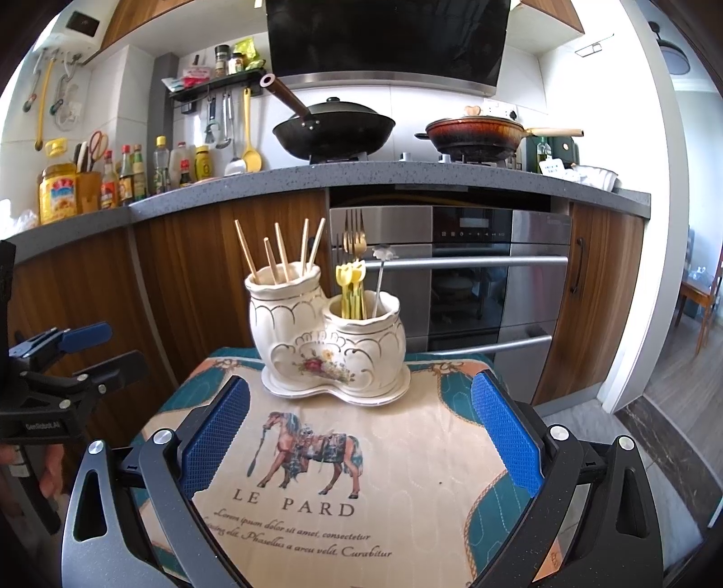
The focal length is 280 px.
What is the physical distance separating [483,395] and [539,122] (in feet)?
4.663

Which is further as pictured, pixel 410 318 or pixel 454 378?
pixel 410 318

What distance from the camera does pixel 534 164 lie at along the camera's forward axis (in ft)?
2.760

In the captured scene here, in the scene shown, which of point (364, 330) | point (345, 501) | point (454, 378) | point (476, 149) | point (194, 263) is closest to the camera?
point (345, 501)

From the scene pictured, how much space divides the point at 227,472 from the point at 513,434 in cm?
26.3

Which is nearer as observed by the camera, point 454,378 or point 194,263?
point 454,378

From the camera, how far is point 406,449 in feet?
0.803

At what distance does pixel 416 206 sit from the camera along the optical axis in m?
0.511

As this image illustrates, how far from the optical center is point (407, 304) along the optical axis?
1.914ft

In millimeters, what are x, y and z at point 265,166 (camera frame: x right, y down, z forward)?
(-374, -513, 951)

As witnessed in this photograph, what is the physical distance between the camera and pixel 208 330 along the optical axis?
57.5 cm

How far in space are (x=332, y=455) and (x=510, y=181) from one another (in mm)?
563

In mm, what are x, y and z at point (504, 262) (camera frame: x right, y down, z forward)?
(293, -76, 517)

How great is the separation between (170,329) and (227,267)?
0.242 metres

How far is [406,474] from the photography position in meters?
0.216

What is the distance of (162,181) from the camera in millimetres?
696

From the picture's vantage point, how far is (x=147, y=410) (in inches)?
18.97

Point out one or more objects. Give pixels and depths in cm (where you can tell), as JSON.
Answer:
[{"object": "cream two-pot ceramic utensil holder", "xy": [326, 344], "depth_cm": 27.8}, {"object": "grey counter", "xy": [362, 179], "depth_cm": 46.0}, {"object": "steel oven", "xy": [475, 281], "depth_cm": 57.6}, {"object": "thin metal stick", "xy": [379, 283]}, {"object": "horse-print cloth", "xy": [362, 475], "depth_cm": 21.9}]
